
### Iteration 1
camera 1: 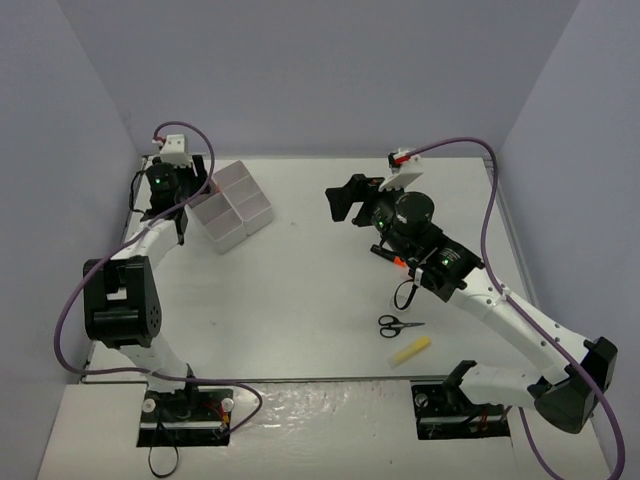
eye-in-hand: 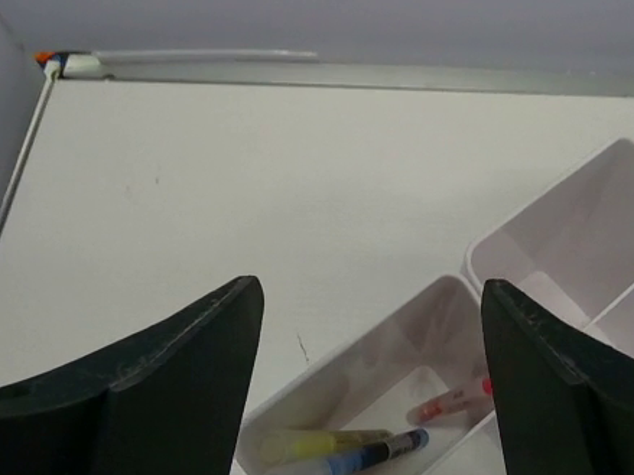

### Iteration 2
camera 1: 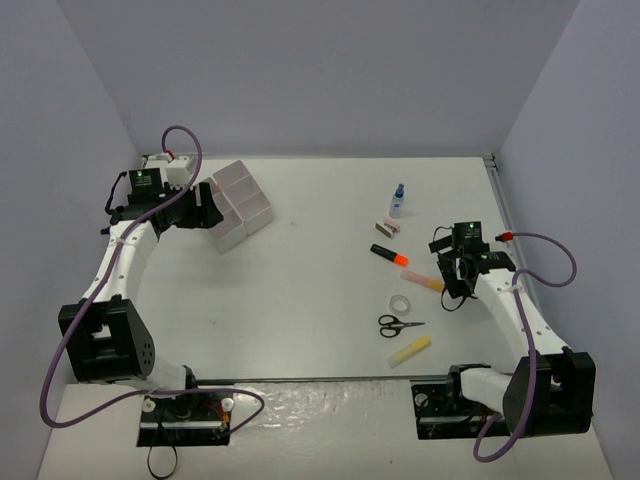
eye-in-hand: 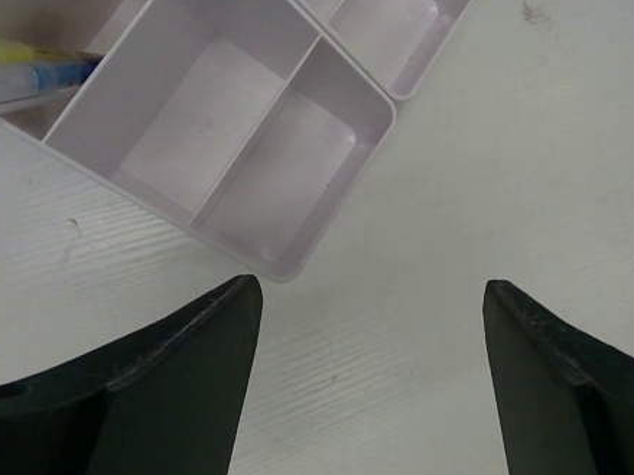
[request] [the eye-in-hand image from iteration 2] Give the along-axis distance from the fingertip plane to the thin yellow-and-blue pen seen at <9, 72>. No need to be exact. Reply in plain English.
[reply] Approx. 6 centimeters.
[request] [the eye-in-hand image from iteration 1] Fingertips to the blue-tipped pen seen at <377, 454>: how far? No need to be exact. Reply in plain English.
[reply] The blue-tipped pen seen at <377, 454> is 15 centimeters away.
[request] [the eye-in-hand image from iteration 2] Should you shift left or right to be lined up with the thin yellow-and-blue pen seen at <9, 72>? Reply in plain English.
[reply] Hmm, left.
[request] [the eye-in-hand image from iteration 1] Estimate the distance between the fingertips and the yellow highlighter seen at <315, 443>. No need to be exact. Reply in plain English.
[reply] I estimate 10 centimeters.
